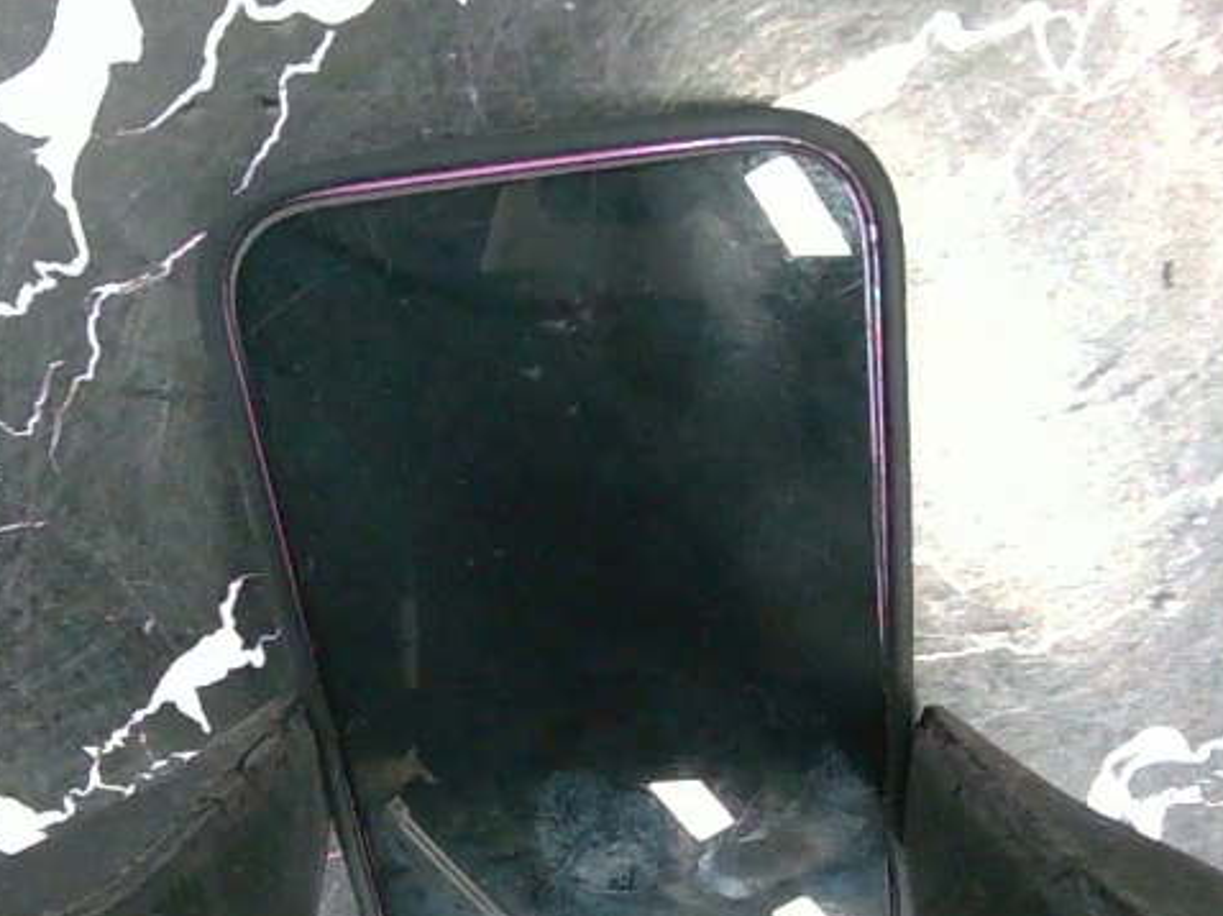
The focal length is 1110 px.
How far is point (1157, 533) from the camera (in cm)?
14.3
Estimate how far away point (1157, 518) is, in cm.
14.2
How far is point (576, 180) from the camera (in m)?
0.114
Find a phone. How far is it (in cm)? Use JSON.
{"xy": [564, 328], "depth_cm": 11.9}
